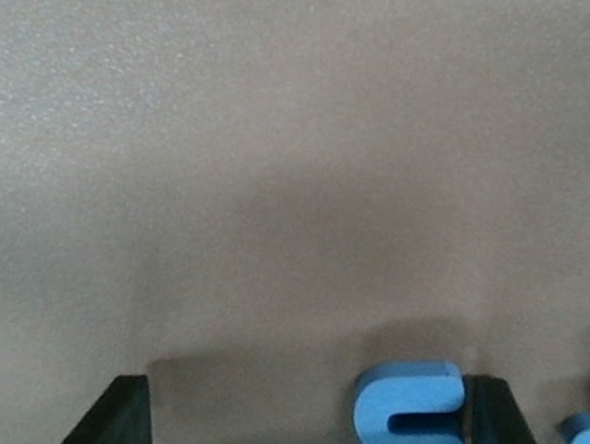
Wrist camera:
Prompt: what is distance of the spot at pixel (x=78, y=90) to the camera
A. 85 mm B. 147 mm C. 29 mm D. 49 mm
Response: B. 147 mm

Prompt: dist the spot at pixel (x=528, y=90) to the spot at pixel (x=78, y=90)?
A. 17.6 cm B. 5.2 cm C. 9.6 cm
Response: C. 9.6 cm

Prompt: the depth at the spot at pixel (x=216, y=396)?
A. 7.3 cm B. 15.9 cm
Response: B. 15.9 cm

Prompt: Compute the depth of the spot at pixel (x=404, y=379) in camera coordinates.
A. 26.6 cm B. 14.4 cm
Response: B. 14.4 cm

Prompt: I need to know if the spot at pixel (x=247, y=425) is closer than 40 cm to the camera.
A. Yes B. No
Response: A. Yes

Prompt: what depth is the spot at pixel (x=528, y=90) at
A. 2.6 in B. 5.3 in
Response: B. 5.3 in

